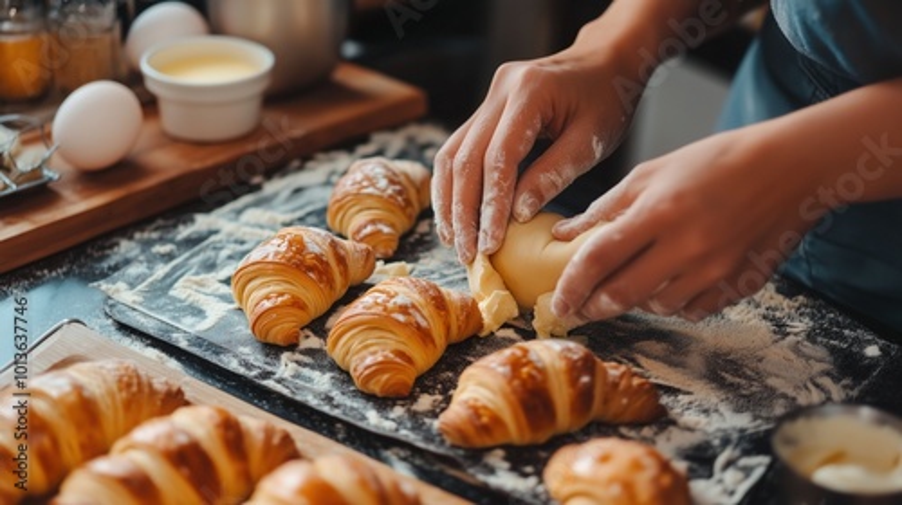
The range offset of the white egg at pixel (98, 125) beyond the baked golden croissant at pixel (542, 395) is 0.213 m.
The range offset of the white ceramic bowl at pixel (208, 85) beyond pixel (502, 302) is 0.163 m.
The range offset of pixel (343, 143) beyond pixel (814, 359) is 0.247 m.
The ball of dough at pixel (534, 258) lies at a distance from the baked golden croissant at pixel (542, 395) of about 0.118 m.
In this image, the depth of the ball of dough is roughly 0.914 m.
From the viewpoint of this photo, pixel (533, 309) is 0.935 m away.
